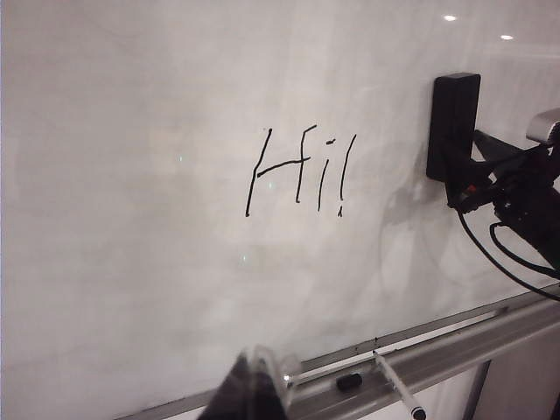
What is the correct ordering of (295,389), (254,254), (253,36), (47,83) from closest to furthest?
(47,83), (253,36), (254,254), (295,389)

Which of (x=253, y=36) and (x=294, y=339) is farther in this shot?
(x=294, y=339)

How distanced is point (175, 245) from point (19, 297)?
12.3 centimetres

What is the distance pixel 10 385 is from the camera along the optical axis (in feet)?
1.087

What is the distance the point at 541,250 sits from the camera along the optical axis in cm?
40.8

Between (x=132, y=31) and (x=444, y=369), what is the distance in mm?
593

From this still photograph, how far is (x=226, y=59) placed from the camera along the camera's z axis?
32.5 cm

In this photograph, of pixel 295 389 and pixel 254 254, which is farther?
pixel 295 389

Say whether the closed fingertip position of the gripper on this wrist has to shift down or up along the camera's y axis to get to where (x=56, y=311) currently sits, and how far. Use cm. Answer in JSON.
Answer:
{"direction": "down", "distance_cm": 4.5}

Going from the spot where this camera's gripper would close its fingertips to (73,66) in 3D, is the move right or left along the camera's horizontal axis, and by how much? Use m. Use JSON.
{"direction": "left", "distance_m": 0.137}

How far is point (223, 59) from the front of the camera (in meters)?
0.324

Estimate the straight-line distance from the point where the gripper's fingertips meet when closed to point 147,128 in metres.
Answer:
0.261

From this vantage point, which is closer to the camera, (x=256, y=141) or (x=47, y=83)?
(x=47, y=83)

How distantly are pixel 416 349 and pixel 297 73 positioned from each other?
479 mm

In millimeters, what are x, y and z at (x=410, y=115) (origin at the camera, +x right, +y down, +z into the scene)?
(143, -111, 462)

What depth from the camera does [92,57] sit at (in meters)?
0.276

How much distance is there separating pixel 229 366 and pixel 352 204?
9.16 inches

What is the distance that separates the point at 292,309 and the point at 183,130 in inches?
9.98

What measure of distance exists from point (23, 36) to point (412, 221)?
1.504 feet

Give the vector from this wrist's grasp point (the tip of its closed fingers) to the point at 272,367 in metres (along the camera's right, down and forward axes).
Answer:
(-0.009, 0.156, 0.398)

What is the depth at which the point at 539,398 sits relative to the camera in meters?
1.215

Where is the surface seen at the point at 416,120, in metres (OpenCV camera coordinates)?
(0.151, -0.107, 0.469)

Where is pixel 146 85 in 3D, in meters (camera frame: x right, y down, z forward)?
(-0.106, -0.095, 0.300)

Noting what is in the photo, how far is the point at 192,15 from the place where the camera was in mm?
299

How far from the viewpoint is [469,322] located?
71.6 cm

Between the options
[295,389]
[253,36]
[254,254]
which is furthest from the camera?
[295,389]

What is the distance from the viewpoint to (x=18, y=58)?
25.5 cm
